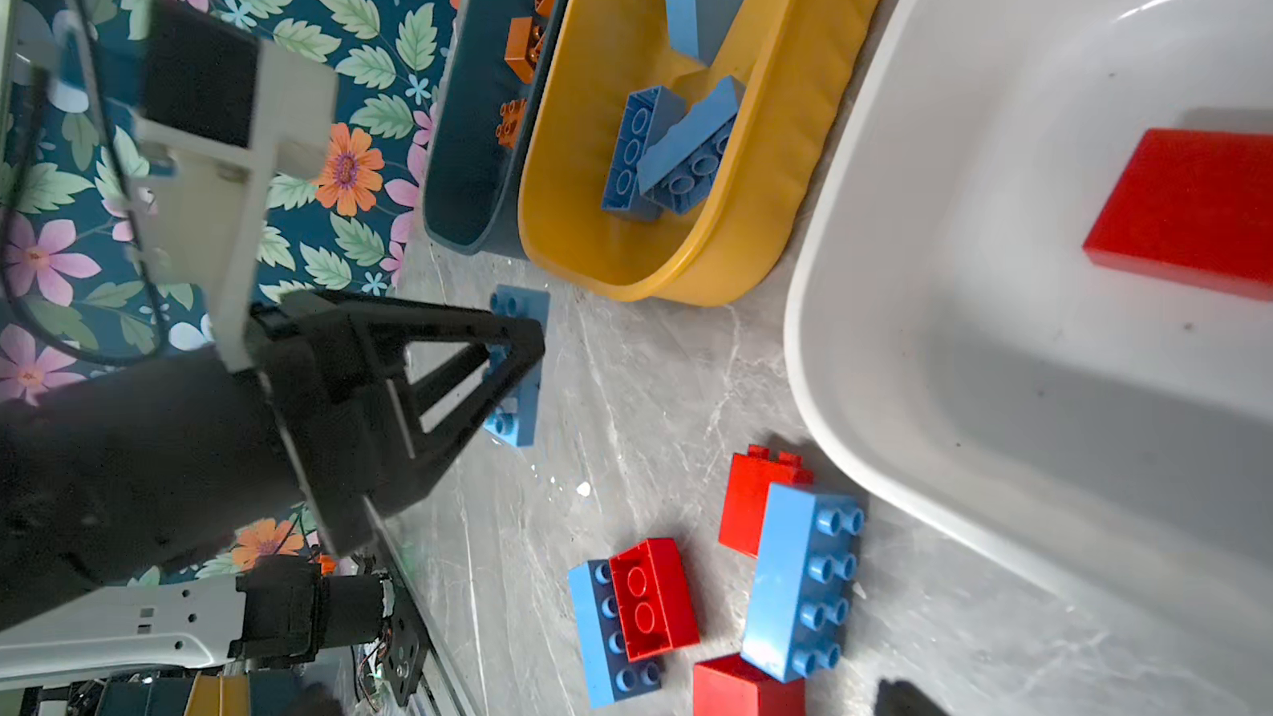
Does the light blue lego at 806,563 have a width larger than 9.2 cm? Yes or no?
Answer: no
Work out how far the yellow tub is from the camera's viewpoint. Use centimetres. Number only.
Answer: 21.5
